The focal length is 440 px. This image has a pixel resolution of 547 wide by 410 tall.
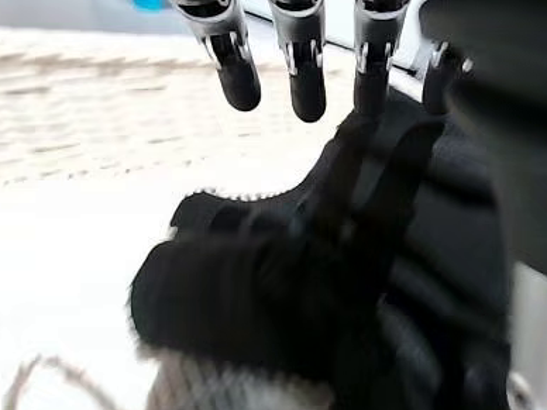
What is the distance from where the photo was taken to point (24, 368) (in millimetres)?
179

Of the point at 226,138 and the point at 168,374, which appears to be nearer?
the point at 168,374

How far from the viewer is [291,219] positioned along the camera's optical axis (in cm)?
17.7

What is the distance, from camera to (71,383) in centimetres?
17.9

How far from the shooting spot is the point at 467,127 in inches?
2.50

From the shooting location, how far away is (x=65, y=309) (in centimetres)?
20.3

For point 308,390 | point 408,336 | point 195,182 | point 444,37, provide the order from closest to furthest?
1. point 444,37
2. point 408,336
3. point 308,390
4. point 195,182

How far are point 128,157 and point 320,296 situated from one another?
0.552ft

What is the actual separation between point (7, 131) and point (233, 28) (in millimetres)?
155

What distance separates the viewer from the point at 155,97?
0.27m

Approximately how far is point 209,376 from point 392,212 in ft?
0.35

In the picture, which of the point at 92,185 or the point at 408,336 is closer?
the point at 408,336

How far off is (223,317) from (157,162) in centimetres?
15.0

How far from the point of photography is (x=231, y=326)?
158 millimetres

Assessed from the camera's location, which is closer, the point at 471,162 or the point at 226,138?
the point at 471,162

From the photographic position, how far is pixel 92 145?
0.26 metres

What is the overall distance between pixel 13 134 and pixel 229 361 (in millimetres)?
167

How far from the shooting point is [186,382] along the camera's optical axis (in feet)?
0.62

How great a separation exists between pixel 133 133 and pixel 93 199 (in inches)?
1.75

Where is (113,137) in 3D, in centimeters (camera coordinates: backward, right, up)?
(-26.4, -9.0, 3.8)

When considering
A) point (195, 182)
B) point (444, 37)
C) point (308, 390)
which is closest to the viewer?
point (444, 37)

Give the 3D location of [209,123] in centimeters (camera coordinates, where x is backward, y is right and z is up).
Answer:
(-28.9, -4.0, 5.2)

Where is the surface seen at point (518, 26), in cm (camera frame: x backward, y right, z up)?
(-4.9, 2.8, 2.0)
